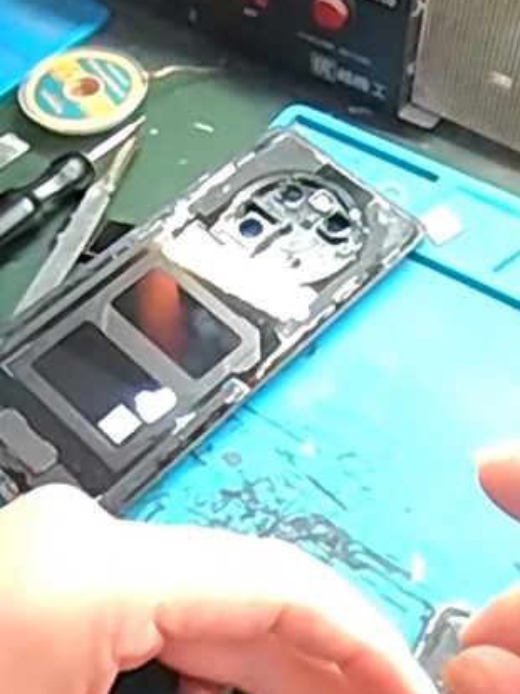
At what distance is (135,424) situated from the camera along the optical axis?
0.309m

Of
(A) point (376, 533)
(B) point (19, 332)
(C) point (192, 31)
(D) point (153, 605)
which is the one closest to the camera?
(D) point (153, 605)

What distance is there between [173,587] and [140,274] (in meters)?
0.151

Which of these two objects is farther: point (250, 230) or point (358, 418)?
point (250, 230)

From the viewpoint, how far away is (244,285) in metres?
0.333

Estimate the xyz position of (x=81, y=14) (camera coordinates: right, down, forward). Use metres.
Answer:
(-0.074, -0.137, 0.419)

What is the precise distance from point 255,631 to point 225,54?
25.6cm

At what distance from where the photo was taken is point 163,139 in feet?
1.240

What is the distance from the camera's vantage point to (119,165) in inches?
14.46

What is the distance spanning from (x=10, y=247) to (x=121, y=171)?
0.048m

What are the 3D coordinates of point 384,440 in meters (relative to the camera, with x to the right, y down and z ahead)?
(0.037, 0.027, 0.307)

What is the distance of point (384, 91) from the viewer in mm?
364

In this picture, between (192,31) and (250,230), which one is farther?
(192,31)

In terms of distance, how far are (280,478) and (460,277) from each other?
9.2 centimetres

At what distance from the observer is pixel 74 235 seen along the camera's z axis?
0.352m

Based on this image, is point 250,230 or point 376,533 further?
point 250,230

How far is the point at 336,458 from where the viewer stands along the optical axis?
0.304 meters

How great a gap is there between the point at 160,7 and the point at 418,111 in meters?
0.111

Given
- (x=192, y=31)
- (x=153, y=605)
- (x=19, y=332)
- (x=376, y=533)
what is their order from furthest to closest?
(x=192, y=31) > (x=19, y=332) > (x=376, y=533) > (x=153, y=605)

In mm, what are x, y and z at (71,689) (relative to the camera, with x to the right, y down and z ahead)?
(-35, 64, 203)

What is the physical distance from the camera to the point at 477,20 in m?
0.331

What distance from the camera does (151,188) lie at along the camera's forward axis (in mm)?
367

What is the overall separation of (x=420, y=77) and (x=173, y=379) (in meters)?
0.141
